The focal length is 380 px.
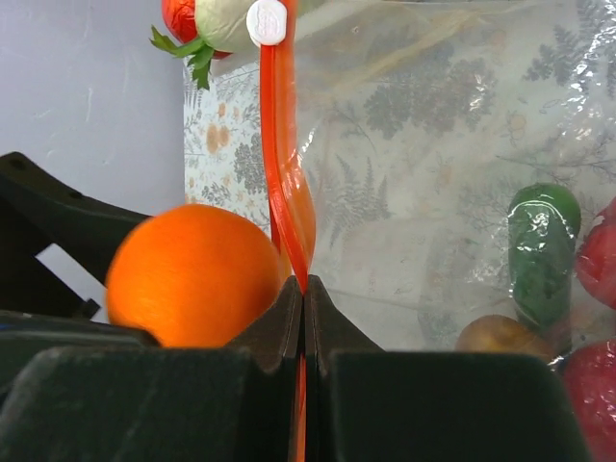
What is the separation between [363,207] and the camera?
0.368m

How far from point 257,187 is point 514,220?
33.7 cm

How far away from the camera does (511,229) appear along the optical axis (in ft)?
0.847

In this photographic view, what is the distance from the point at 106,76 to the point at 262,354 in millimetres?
704

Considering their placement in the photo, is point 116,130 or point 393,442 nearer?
point 393,442

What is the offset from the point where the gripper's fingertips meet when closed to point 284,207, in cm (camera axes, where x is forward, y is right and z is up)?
(-1.8, -0.7, 2.9)

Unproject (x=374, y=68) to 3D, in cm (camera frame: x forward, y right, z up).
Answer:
(33.6, 5.9, 14.9)

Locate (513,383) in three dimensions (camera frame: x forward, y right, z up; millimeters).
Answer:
(32, 18, -13)

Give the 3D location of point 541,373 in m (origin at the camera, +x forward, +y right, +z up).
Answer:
(0.033, 0.021, -0.012)

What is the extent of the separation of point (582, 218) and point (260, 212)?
0.372 metres

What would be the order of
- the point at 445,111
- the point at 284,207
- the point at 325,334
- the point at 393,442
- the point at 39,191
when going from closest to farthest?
the point at 393,442, the point at 325,334, the point at 284,207, the point at 39,191, the point at 445,111

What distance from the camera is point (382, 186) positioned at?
0.347 meters

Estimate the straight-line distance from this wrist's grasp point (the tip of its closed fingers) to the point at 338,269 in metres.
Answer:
0.261

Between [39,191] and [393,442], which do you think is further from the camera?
[39,191]

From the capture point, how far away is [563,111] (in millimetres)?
230

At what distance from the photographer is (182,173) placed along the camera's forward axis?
2.474ft

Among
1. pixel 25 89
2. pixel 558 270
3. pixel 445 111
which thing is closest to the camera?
pixel 558 270

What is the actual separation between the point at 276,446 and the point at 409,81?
0.310 metres

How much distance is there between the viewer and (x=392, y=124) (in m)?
0.330

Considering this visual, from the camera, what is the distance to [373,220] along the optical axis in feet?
1.182

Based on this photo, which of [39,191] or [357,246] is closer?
[39,191]

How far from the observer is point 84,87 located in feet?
2.007

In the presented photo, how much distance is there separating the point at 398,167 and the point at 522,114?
105 millimetres

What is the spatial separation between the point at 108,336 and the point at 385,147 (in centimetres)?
27.6

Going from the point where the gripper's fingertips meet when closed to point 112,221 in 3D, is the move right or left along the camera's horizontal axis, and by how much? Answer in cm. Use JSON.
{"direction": "left", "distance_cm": 10.0}

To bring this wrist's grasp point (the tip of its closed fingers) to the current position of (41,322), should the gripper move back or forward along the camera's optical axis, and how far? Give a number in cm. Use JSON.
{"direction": "back", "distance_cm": 2.3}

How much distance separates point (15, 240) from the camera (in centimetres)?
19.2
